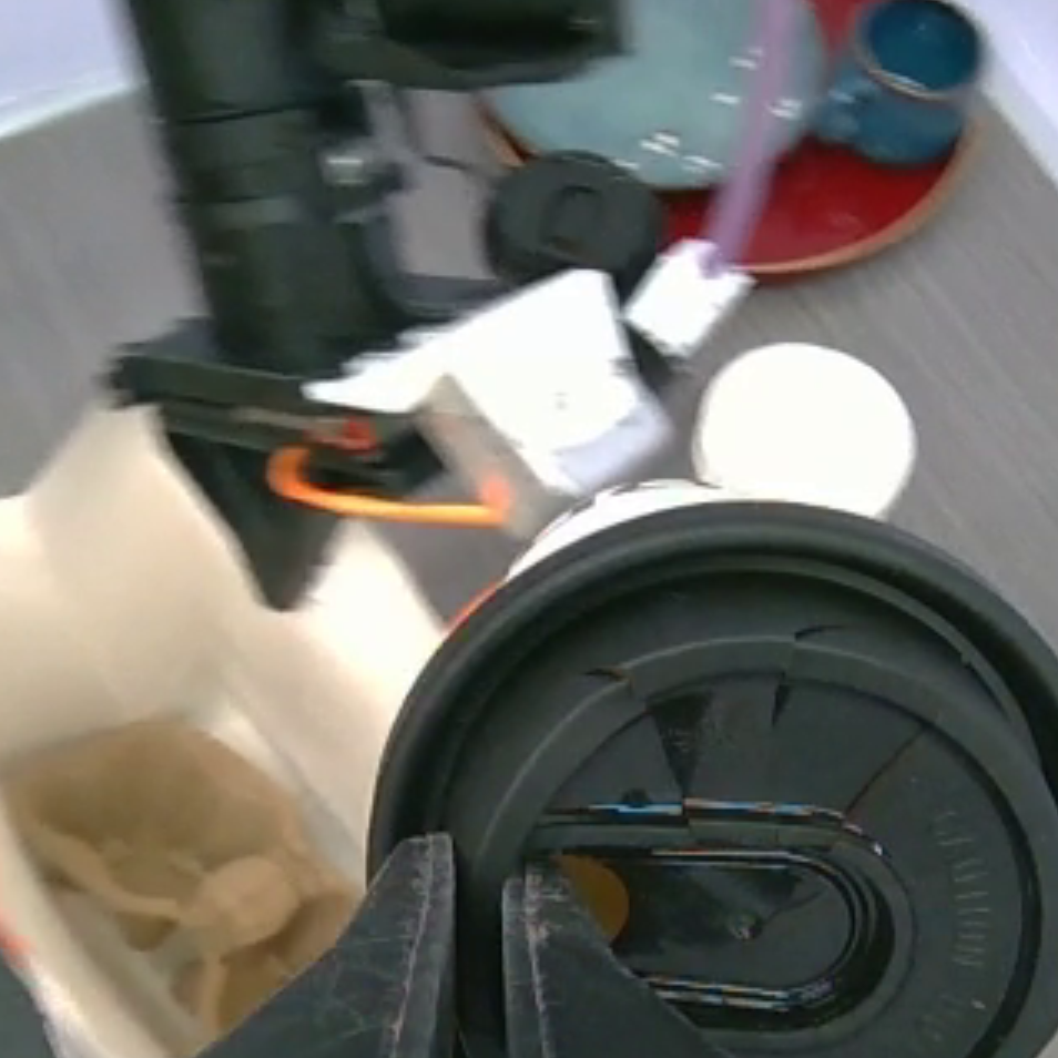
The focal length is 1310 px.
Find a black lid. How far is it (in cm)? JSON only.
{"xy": [803, 756], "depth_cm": 13.7}
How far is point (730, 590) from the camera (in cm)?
13.9
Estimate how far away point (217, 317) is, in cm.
33.0
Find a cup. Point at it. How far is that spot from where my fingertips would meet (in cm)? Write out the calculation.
Where the fingertips would meet: pixel (476, 878), depth ≈ 14.9 cm
Cup: pixel (906, 81), depth ≈ 70.7 cm
Forward = object depth - fingertip depth = 70.7 - 14.9 = 55.8 cm
Right of the fingertips ≈ 22.4 cm
Down from the fingertips ≈ -36.7 cm
Straight-line distance = √(forward² + right² + down²) = √(55.8² + 22.4² + (-36.7)²) = 70.4 cm
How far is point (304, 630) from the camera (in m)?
0.43
